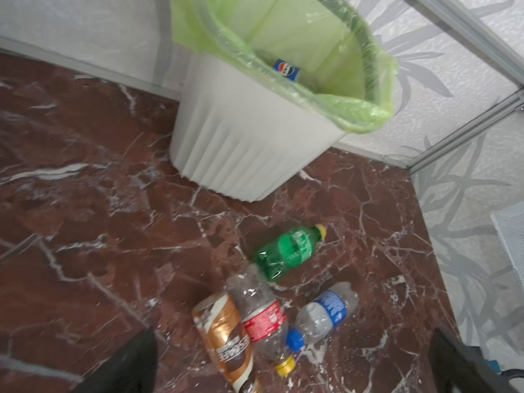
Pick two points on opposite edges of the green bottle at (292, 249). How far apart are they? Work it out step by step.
Actual span ≈ 5.8 cm
Edge pixels: (283, 234), (301, 263)
Span in pixels = sqrt((301 - 283)^2 + (263 - 234)^2) = 34 px
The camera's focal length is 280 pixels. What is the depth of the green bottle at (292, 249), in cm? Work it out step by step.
Depth = focal length * actual span / span in pixels = 280 * 5.8 / 34 = 47.8 cm
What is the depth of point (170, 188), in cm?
49.3
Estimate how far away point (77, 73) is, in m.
0.494
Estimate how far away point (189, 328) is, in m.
0.420
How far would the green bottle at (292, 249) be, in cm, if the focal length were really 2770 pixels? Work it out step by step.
Depth = focal length * actual span / span in pixels = 2770 * 5.8 / 34 = 472.5 cm
